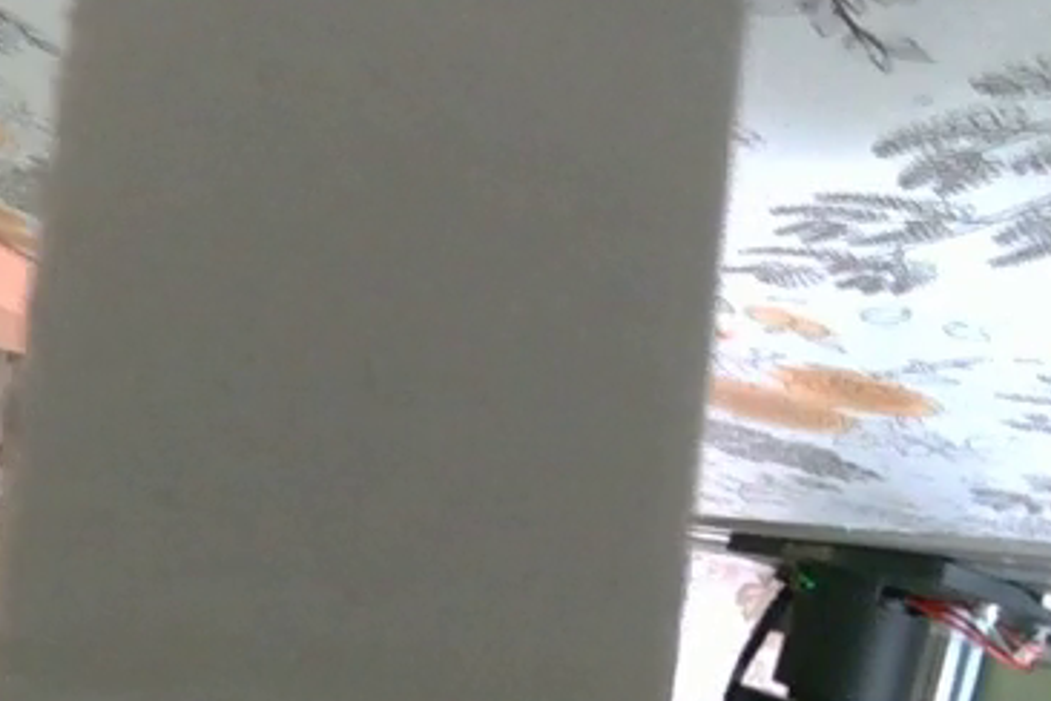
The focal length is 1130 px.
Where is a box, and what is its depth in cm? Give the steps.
Pixel: (383, 429)
Opposite edges: (25, 405), (695, 452)
Size in pixels = sqrt((695 - 25)^2 + (452 - 405)^2) = 672 px
True size ≈ 3.1 cm
Depth = focal length * true size / size in pixels = 1130 * 3.1 / 672 = 5.2 cm
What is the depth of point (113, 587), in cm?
5.1
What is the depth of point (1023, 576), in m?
0.401
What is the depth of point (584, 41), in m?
0.053
